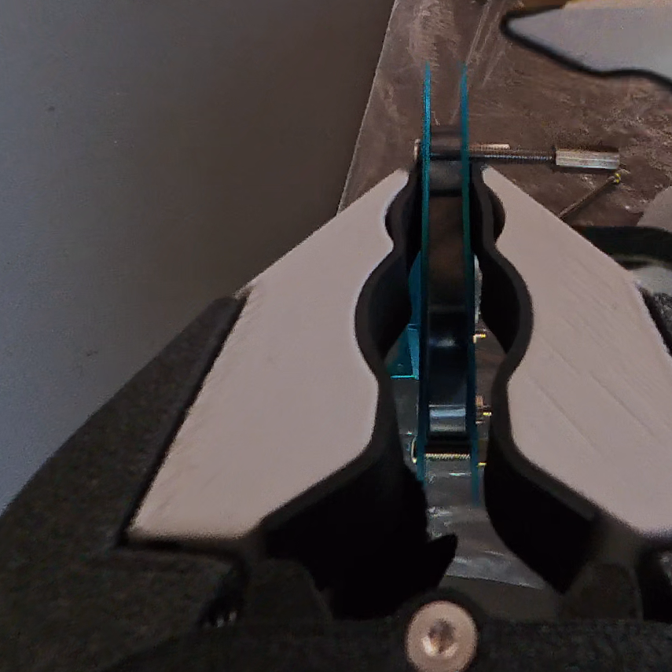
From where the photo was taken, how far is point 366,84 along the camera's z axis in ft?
0.879

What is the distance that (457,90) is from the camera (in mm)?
263

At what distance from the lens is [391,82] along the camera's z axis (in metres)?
0.266

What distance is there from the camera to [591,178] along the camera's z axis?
0.813 ft

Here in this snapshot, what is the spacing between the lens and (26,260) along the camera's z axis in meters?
0.258

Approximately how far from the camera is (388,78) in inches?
10.50

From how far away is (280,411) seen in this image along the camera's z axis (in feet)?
0.266

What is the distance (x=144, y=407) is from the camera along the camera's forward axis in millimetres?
85
